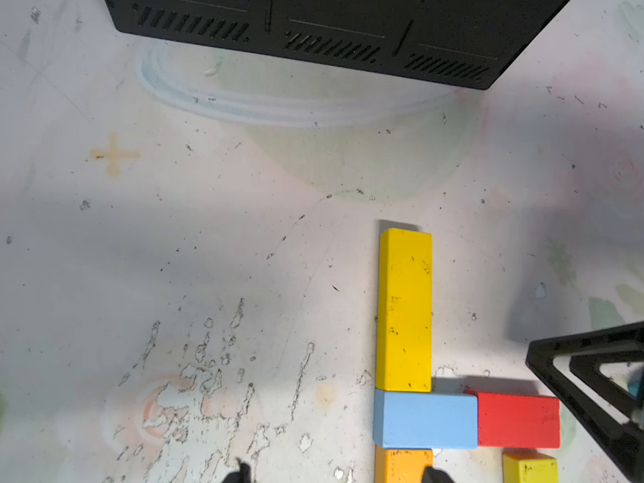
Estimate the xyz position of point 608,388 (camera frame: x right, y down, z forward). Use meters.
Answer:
(0.157, 0.075, 0.169)

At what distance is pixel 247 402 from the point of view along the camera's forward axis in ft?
0.580

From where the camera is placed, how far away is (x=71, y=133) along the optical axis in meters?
0.193

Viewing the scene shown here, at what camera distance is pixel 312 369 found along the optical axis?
187mm

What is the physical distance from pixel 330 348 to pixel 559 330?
0.551 feet

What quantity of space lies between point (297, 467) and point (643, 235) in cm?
31.5

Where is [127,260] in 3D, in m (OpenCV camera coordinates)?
(-0.102, 0.010, 0.183)

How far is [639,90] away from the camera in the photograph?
0.302 metres

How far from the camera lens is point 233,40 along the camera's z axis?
0.218 metres

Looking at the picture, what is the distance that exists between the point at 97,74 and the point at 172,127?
0.154 feet

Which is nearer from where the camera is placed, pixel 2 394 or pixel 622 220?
pixel 2 394

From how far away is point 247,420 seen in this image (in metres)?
0.175

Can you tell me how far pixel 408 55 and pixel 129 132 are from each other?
17.6cm

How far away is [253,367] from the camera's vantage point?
7.15 inches

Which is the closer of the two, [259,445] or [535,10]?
[259,445]

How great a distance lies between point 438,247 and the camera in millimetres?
222

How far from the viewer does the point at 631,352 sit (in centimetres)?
15.8

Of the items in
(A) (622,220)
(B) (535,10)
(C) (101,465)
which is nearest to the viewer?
(C) (101,465)

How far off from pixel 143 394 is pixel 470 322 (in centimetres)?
19.6

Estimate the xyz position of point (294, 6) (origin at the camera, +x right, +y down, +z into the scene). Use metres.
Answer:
(-0.015, -0.119, 0.199)

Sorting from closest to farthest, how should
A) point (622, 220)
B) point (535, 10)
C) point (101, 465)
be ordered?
point (101, 465) → point (535, 10) → point (622, 220)

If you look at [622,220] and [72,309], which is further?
[622,220]

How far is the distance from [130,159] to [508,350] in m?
0.257
